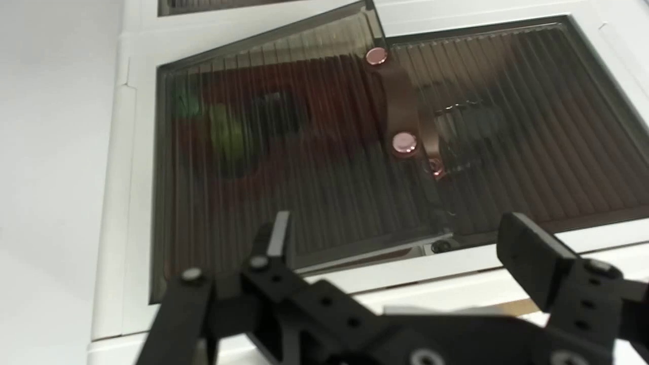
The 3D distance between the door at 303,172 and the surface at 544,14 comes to 11.2 inches.
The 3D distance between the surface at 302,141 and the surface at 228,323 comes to 8.3 inches.
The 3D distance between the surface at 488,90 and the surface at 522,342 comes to 11.2 inches.
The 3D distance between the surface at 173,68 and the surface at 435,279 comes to 11.1 inches.
